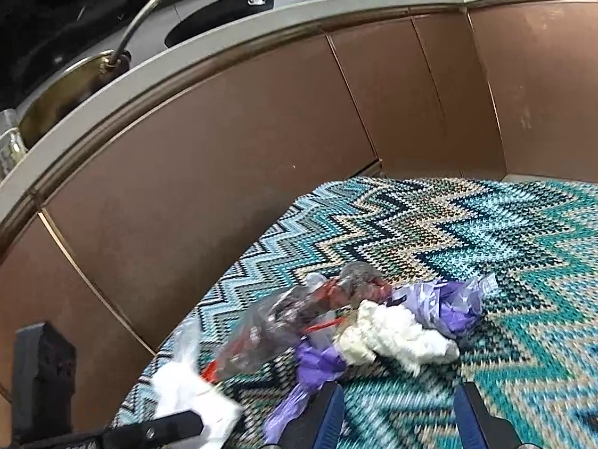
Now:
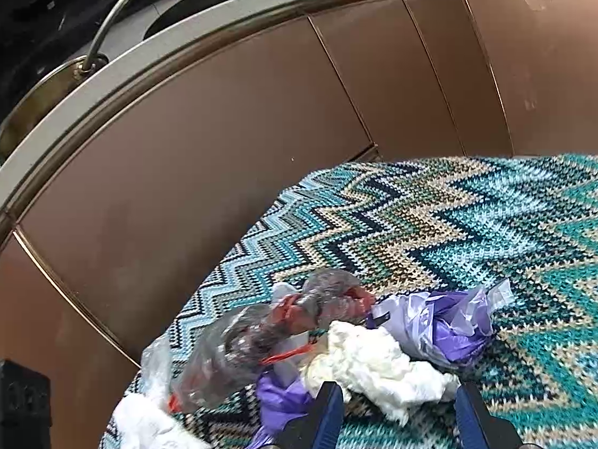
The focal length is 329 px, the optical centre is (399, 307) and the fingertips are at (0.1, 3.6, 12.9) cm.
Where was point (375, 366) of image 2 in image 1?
[398, 330]
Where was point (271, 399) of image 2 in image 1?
[310, 359]
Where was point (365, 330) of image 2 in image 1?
[387, 307]
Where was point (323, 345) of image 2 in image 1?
[353, 319]
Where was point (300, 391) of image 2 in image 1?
[333, 353]
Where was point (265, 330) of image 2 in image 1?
[309, 305]
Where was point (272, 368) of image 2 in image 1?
[309, 337]
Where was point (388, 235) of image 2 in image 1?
[398, 241]
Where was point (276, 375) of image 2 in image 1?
[311, 342]
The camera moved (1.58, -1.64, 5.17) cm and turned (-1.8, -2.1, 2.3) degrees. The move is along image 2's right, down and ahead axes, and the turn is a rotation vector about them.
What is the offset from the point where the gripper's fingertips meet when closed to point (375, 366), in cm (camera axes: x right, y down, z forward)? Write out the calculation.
In image 1: (398, 330)
Lens distortion: small
Without the rotation = (398, 330) rotated by (1.8, 2.1, -2.3) degrees = (411, 319)
Shift in y = 319 − 366 = -47 px
Pixels from centre = 319 − 307 = 12 px
Depth = (focal length × move down − pixels from centre × move ahead) / shift = (329 × (-1.64) − 12 × 5.17) / (-47) = (-539.56 − 62.04) / (-47) = -601.6 / (-47) = 12.8 cm
Right of the camera = (x − centre x) × depth / focal length = (375 − 399) × 12.8 / 329 = -0.9 cm
Down from the camera = (y − centre y) × depth / focal length = (366 − 307) × 12.8 / 329 = 2.3 cm
From the fingertips = (right, down, depth) − fingertips = (-0.9, 2.3, 12.8) − (0.1, 3.6, 12.9) = (-1.0, -1.3, -0.1) cm
Would closing now pinch that exact spot? maybe
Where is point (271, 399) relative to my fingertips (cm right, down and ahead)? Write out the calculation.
In image 1: (310, 359)
Lens distortion: too large to triangulate
Depth ≈ 14.6 cm
Right of the camera ≈ -6.2 cm
Down from the camera ≈ 4.4 cm
From the fingertips = (right, down, depth) − fingertips = (-6.2, 4.4, 14.6) − (0.1, 3.6, 12.9) = (-6.3, 0.8, 1.7) cm
Would closing now pinch that exact spot? no
